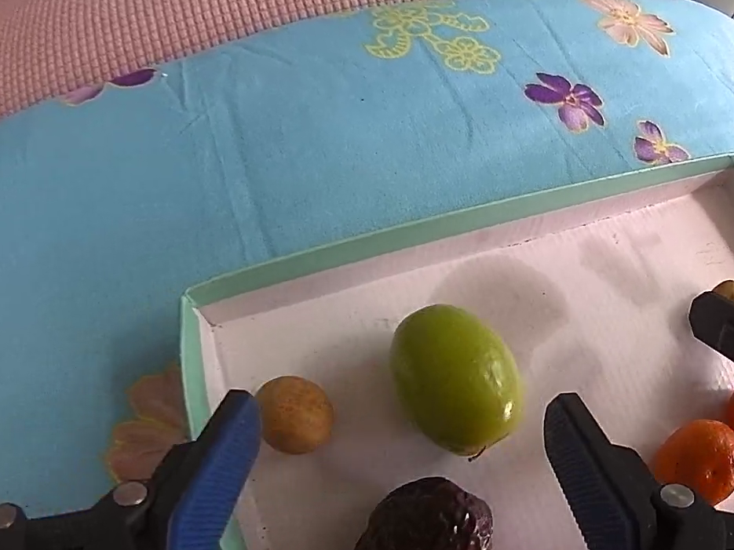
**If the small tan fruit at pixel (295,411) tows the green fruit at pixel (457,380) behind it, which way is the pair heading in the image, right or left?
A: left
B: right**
A

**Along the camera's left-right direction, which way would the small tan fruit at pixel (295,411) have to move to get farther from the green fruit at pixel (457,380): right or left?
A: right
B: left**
B

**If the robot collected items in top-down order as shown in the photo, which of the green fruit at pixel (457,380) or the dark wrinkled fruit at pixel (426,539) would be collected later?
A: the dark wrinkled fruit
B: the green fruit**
A

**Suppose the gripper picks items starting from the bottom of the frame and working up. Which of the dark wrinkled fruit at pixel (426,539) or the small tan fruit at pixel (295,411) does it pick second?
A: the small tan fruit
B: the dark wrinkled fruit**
A

